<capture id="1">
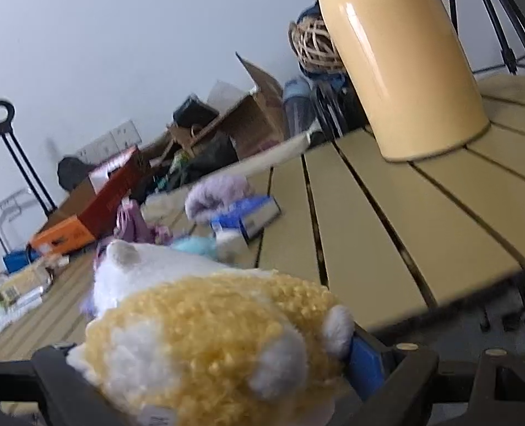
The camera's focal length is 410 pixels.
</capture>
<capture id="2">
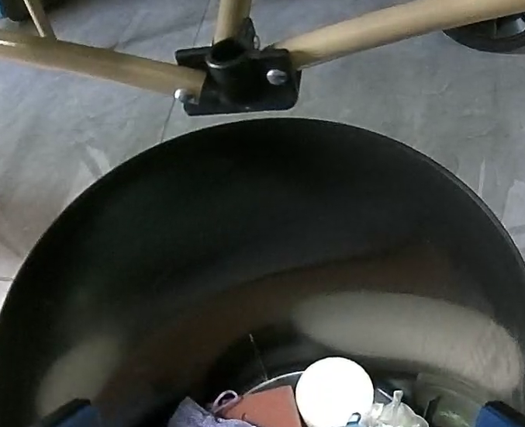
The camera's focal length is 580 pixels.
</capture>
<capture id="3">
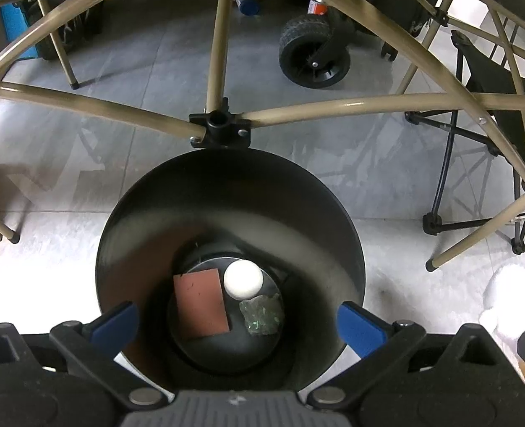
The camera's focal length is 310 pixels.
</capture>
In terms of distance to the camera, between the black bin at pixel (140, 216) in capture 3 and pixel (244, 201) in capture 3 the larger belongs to pixel (244, 201) in capture 3.
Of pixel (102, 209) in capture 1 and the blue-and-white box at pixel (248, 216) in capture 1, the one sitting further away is pixel (102, 209) in capture 1.
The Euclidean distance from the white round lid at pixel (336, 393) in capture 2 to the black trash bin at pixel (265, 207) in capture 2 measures 0.6 feet.
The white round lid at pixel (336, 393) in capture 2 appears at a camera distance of 1.4 feet.
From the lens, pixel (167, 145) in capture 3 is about 2.0 feet away.
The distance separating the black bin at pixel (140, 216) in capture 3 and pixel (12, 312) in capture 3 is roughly 1.3 feet.
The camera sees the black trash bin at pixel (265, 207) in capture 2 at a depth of 1.0 feet.
